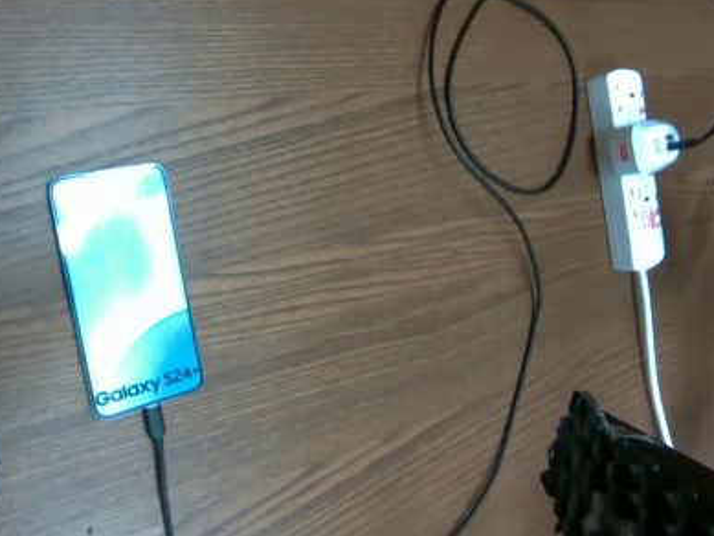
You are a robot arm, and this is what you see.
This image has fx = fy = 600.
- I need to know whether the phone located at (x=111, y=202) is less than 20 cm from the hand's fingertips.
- No
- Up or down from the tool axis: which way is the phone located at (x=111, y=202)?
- Down
